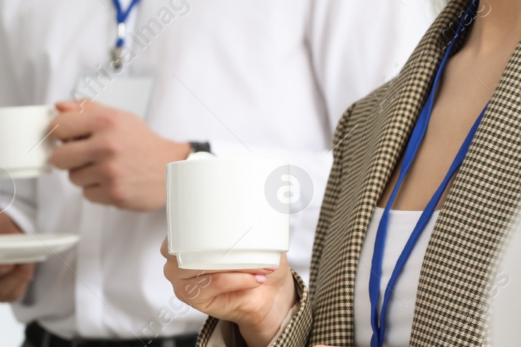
Based on this photo, what's the distance between the blue lanyard at (427, 212) and the blazer lapel at (379, 162)? Measure in centimetres.
Answer: 6.8 centimetres
